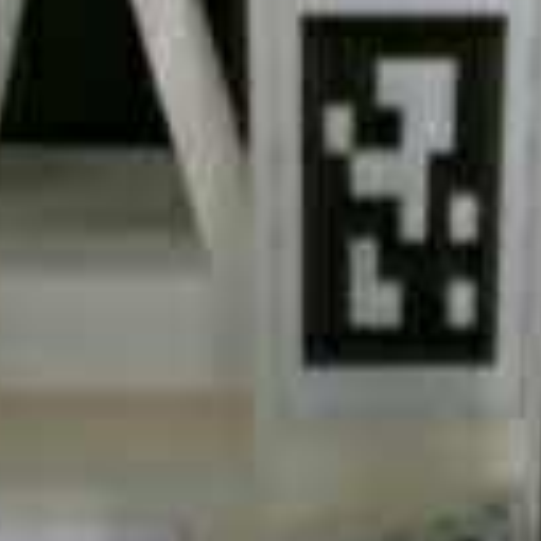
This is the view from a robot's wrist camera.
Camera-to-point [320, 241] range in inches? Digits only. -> 3.2
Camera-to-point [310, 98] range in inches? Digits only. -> 3.2
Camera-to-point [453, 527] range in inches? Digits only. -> 3.1
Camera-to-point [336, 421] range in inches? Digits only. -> 3.3
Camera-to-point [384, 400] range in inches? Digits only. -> 3.3
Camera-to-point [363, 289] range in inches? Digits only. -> 3.3
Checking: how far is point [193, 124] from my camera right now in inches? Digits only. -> 3.5
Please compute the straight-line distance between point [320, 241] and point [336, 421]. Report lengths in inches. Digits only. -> 0.4
